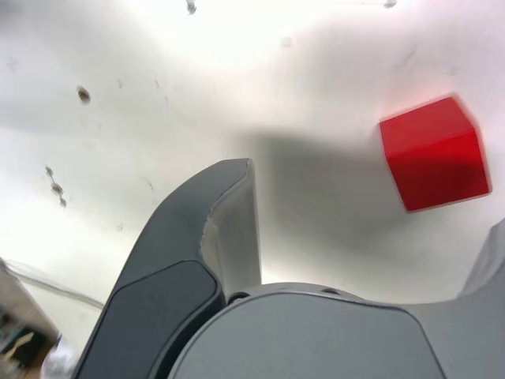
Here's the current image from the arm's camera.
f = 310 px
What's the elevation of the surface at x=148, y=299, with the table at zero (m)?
Approx. 0.148 m

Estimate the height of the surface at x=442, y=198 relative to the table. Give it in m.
Approx. 0.042 m

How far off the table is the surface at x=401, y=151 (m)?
Approx. 0.040 m

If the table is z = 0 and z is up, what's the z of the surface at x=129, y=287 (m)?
Approx. 0.146 m

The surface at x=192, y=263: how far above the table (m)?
Approx. 0.138 m

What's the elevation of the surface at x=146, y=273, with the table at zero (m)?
Approx. 0.142 m

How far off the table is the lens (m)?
Approx. 0.181 m

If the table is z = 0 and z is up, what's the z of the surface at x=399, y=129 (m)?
Approx. 0.019 m

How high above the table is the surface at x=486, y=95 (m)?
Approx. 0.000 m

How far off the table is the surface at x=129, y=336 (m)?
Approx. 0.157 m

